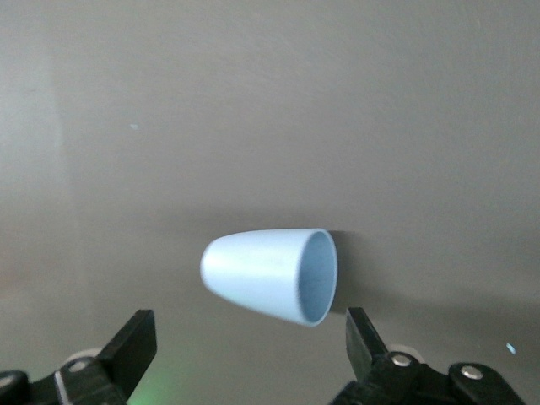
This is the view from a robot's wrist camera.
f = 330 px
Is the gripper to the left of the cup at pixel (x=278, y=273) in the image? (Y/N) Y
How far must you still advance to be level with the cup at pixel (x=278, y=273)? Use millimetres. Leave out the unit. 82
